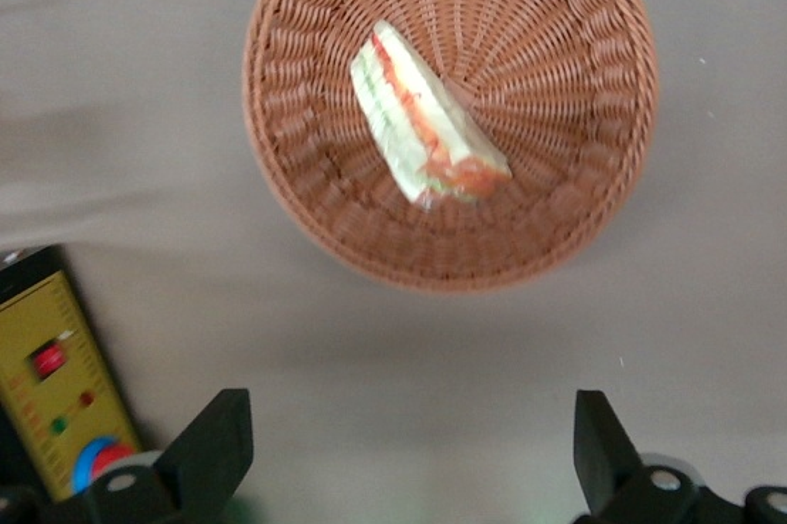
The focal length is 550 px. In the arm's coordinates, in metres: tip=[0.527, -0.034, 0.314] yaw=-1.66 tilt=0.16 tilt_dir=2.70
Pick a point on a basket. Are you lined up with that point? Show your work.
Basket: pixel (304, 3)
Going straight down, the gripper lands at: (462, 167)
Offset right in the image ≈ -0.109 m
Offset up in the image ≈ 0.128 m
Image right, in the arm's axes = (cos(yaw), sin(yaw)) = (cos(-1.66), sin(-1.66)) = (-0.089, -0.996)
Image up, in the arm's axes = (-sin(yaw), cos(yaw)) = (0.996, -0.089)
Move = offset right × image right + offset up × image up = -0.109 × (-0.089, -0.996) + 0.128 × (0.996, -0.089) = (0.137, 0.097) m
New position = tip + move = (0.527, -0.034) + (0.137, 0.097) = (0.664, 0.063) m
Distance to move = √(0.137² + 0.097²) = 0.168 m
Lined up (within 0.02 m)? 0.168 ≥ 0.02, so no
